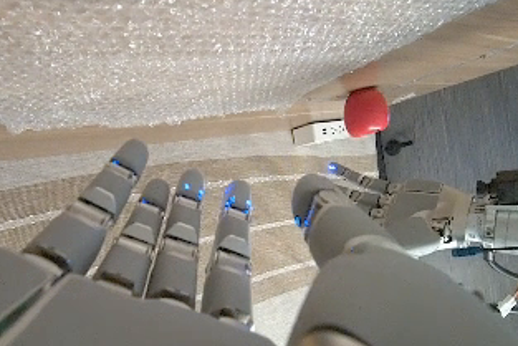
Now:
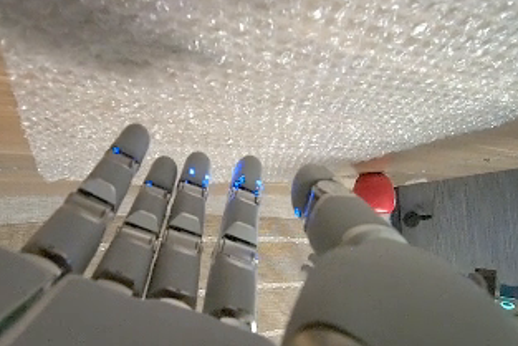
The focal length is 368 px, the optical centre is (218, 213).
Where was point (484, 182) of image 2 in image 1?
[462, 99]
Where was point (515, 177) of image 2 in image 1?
[493, 89]
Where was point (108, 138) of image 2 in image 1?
[74, 53]
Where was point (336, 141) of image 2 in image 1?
[334, 37]
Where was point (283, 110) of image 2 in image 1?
out of view
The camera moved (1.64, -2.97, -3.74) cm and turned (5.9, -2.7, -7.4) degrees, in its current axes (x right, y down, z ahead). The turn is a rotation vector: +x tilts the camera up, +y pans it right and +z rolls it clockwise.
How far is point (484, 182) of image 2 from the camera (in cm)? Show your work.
Match in image 1: (462, 99)
Lens distortion: small, but non-square pixels can throw off triangulation
Depth by eye ≈ 185.2 cm
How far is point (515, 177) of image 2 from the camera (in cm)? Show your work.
Match in image 1: (493, 89)
Lens distortion: small, but non-square pixels can throw off triangulation
Depth by eye ≈ 175.6 cm
